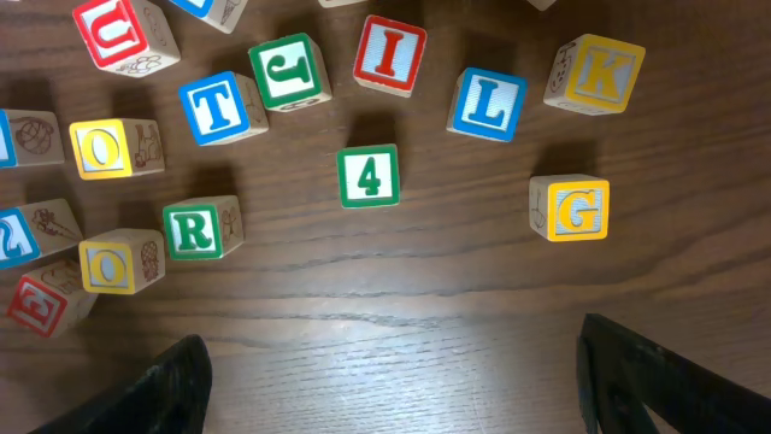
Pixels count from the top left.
Q: Must the jaws be moved left so they line up with the blue-lettered block near 488,100? Yes or no?
A: No.
Q: To get my fingers lined up with the green block near 368,163, which way and how far do I move sideways (mm)? Use a full sentence.
A: Lining my fingers up with the green block near 368,163 takes a sideways move of 7 mm left.
Q: how far forward along the gripper's pointing direction is the blue-lettered block near 488,100 relative to the finger tips
Measure in mm. Use a full sentence.
A: For the fingertips to be even with the blue-lettered block near 488,100, the arm must advance 120 mm.
Q: For a straight-on approach to the red-bordered cube near 392,44, what lateral and vertical repositioning does the gripper need first (mm)? Use a full sentence.
A: Lining up the fingers on the red-bordered cube near 392,44 means moving them 4 mm right and 68 mm up.
Q: left or right of the gripper, the wooden block near 569,197? Use a full sentence.
A: To bring the tool in line with the wooden block near 569,197, nudge it right.
